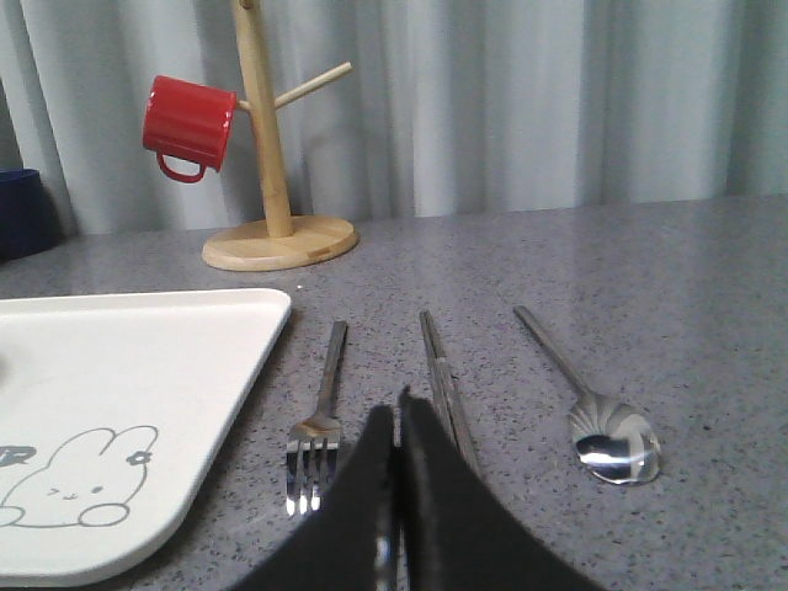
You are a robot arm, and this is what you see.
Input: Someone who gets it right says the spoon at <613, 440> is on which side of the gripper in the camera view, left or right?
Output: right
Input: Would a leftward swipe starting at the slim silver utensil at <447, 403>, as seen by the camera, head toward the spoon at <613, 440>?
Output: no
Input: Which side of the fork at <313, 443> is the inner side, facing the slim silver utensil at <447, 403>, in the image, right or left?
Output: right
